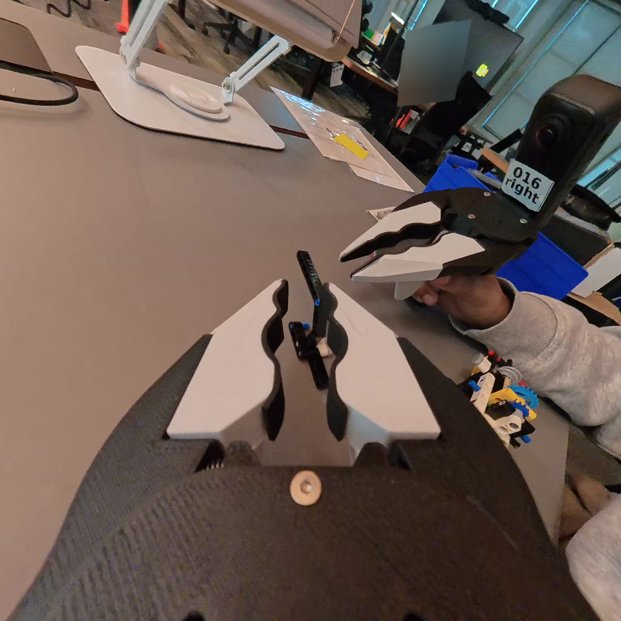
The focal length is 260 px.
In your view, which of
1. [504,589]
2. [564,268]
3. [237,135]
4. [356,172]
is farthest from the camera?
[356,172]

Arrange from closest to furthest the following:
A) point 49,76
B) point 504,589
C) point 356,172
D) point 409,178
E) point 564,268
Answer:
1. point 504,589
2. point 49,76
3. point 564,268
4. point 356,172
5. point 409,178

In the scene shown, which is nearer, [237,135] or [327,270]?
[327,270]

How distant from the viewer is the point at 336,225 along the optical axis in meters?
0.34

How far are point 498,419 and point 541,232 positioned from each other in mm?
399

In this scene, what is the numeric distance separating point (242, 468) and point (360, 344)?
54mm

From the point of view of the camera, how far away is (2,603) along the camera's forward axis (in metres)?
0.09

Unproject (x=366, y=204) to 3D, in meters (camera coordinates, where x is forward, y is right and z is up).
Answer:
(0.428, 0.092, 0.174)

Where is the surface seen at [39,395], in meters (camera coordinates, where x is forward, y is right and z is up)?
(0.120, -0.125, -0.039)

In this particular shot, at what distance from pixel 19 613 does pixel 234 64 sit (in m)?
4.04

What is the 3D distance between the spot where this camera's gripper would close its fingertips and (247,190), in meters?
0.20

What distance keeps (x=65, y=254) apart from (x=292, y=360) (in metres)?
0.16

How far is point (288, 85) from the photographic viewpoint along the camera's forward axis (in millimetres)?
3340

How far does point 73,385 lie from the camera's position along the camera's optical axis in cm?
12.7

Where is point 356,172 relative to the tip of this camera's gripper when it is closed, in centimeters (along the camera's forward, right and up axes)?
(34.3, 8.8, 24.9)

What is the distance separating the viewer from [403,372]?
0.08 meters

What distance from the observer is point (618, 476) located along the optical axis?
4.896ft

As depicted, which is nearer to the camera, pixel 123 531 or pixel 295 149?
pixel 123 531

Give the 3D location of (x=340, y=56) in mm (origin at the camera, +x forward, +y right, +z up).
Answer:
(349, 40, 340)

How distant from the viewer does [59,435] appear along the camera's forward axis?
0.12 metres

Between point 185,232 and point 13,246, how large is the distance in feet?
0.32

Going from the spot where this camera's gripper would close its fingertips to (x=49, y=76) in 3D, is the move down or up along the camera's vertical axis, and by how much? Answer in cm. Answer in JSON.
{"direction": "up", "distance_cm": 21.1}

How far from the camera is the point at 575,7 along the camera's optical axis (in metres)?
4.35

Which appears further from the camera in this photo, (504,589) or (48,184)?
(48,184)

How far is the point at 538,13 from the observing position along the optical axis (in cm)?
456.0

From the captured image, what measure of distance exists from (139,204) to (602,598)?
420 millimetres

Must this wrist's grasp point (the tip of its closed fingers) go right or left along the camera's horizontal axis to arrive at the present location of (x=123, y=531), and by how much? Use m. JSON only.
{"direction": "left", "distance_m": 0.032}
